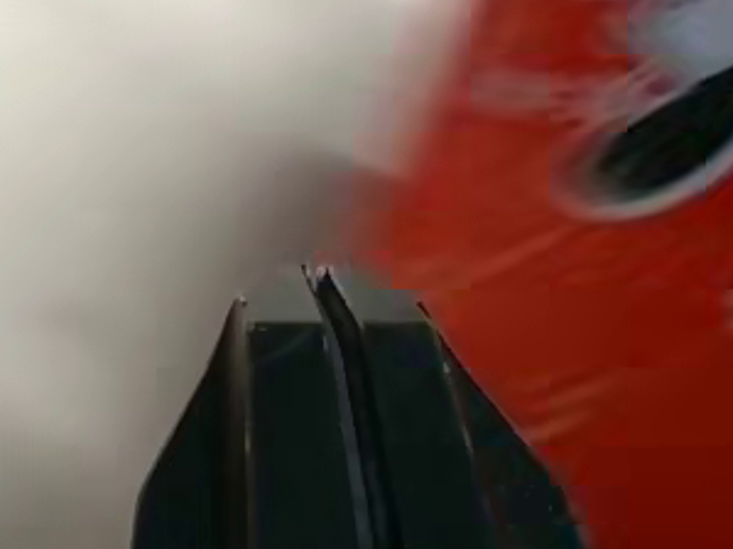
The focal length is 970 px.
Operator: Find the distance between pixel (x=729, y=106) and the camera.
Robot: 13.5 cm
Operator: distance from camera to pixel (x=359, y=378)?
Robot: 7.4 cm
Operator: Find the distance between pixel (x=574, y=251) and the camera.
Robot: 13.9 cm
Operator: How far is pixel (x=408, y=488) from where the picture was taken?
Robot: 6.5 cm
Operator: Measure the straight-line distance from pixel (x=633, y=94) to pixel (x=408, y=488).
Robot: 10.2 cm
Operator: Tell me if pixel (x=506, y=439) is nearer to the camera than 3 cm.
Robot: no
